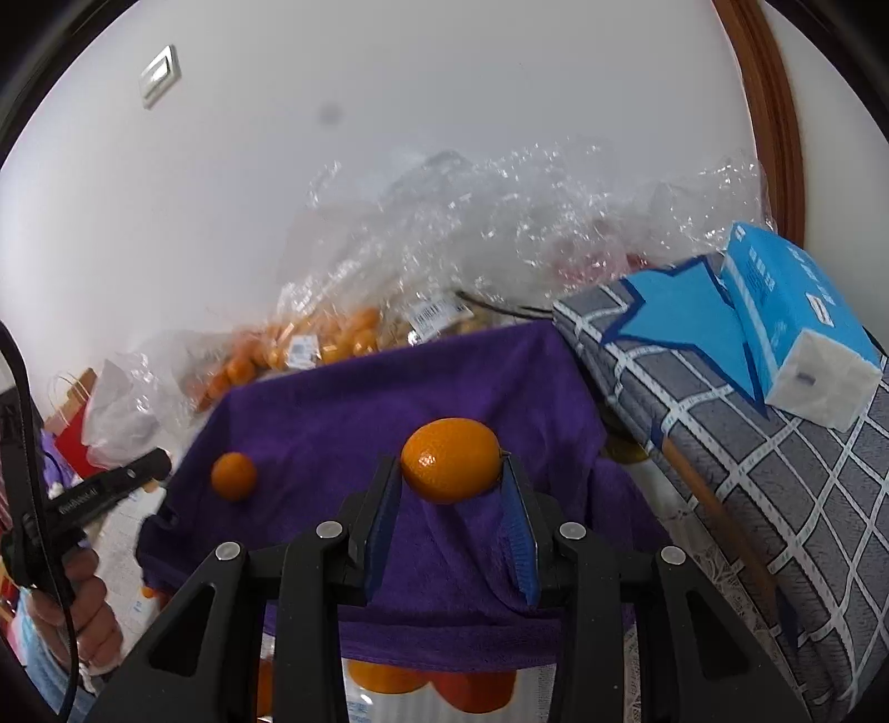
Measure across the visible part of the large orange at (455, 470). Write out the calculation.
True size ~ 2.9 cm
Edge pixels: (440, 419), (464, 499)
Size in the image = sqrt((464 - 440)**2 + (499 - 419)**2) = 84 px
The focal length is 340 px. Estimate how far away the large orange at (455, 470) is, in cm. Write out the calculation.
Depth = focal length * true size / size in the image = 340 * 2.9 / 84 = 11.7 cm
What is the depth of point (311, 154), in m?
0.320
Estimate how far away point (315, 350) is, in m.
0.348
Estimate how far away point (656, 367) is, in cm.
15.6
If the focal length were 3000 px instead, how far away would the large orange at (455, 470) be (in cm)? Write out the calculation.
Depth = focal length * true size / size in the image = 3000 * 2.9 / 84 = 103.6 cm
